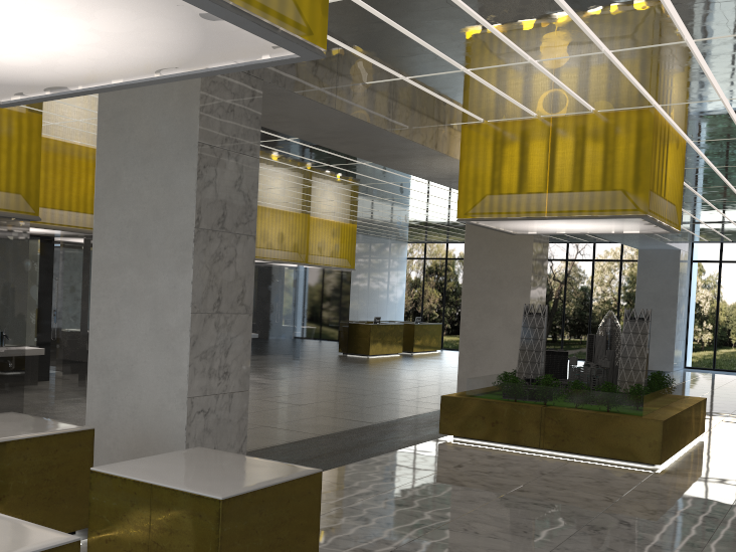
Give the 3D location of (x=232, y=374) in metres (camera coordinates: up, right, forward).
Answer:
(-1.23, -1.66, 10.76)

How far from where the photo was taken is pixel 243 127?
10.8 m

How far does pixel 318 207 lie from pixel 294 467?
25.5 metres

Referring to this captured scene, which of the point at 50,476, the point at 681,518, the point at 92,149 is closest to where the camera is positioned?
the point at 50,476

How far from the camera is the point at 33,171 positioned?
609 inches

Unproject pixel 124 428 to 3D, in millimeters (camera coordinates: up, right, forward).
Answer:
(-1894, -2954, 10260)

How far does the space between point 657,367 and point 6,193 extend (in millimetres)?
34354

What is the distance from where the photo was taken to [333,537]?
9.51 meters

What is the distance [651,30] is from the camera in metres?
11.5

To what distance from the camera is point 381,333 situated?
41.1 meters

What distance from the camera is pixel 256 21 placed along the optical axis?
4.89 metres

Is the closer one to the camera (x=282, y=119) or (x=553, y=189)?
(x=282, y=119)

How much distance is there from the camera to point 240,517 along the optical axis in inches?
246

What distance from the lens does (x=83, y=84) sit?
247 inches

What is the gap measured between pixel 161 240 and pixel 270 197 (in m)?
19.4

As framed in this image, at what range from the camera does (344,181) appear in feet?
82.4

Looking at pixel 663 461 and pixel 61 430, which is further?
pixel 663 461

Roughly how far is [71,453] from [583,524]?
642 centimetres

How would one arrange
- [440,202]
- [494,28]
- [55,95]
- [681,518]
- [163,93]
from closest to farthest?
[55,95], [163,93], [494,28], [681,518], [440,202]

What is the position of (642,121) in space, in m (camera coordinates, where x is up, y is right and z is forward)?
(2.48, 4.25, 15.85)

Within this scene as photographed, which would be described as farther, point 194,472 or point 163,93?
point 163,93

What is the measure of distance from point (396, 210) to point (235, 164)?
2263cm

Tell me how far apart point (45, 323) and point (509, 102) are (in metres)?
13.1
